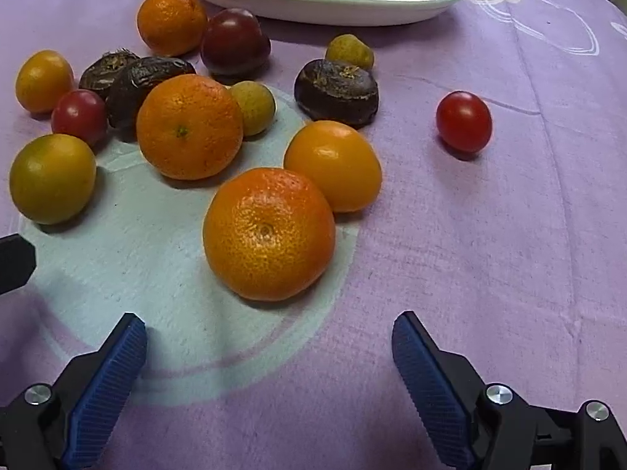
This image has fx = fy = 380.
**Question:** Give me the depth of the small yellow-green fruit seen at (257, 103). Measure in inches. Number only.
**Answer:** 6.5

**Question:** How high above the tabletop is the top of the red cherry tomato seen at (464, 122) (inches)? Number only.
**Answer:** 0.9

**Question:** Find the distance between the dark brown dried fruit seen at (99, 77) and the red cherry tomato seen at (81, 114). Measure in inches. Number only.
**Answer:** 1.4

